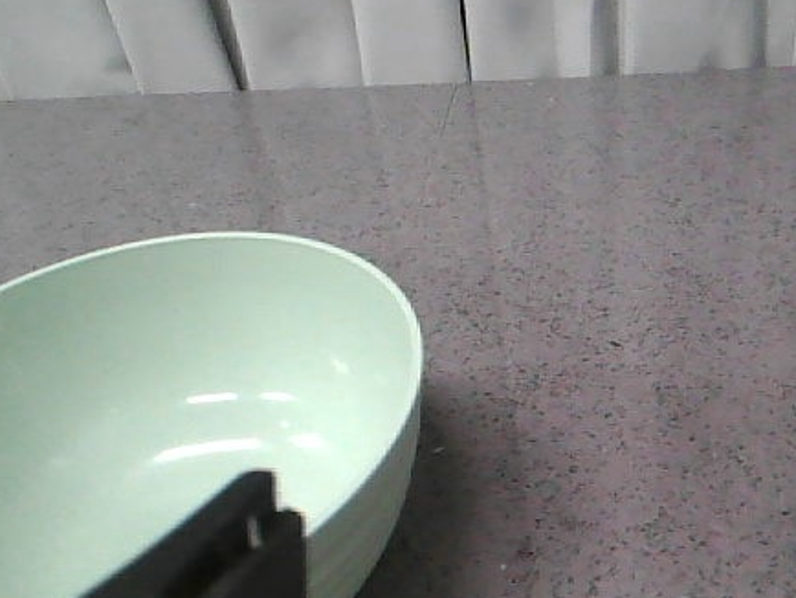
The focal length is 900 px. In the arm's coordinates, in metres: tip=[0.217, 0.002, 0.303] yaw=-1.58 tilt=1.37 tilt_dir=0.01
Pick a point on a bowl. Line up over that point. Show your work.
Bowl: pixel (129, 375)
Going straight down, the gripper lands: below the image
Error right in the image: about -0.187 m
Error up in the image: about 0.220 m
Image right, in the arm's axes = (cos(yaw), sin(yaw)) = (cos(-1.58), sin(-1.58)) = (-0.009, -1.000)
Image up, in the arm's axes = (-sin(yaw), cos(yaw)) = (1.000, -0.009)
Move = error right * image right + error up * image up = -0.187 * (-0.009, -1.000) + 0.220 * (1.000, -0.009) = (0.222, 0.185) m
New position = tip + move = (0.217, 0.002) + (0.222, 0.185) = (0.439, 0.187) m
Distance to move = sqrt(0.222^2 + 0.185^2) = 0.289 m
Already lined up (within 0.02 m)? 0.289 >= 0.02, so no
